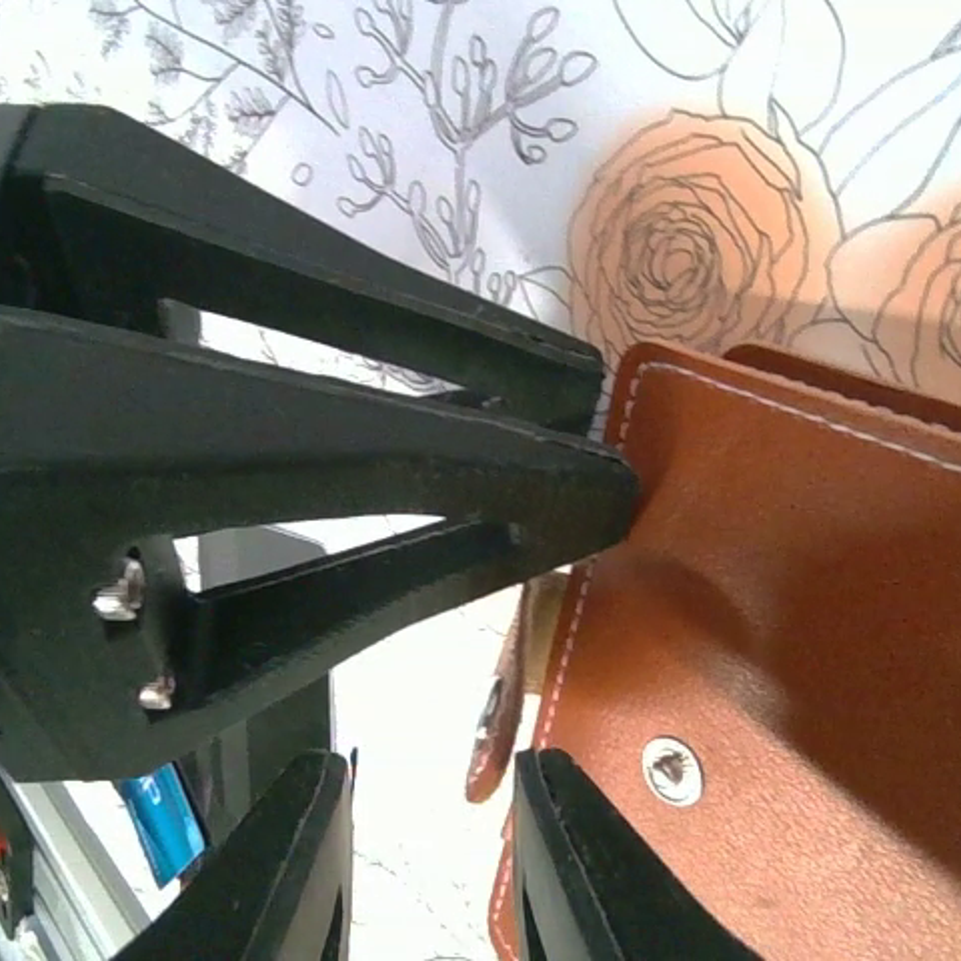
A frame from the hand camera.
What's the image-vertical offset of the card holder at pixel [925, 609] from the gripper's line in the wrist camera?
1: up by 0.023 m
2: down by 0.023 m

1: up by 0.023 m

so is the card holder left of the tool tip or what
1: Yes
2: No

2: No

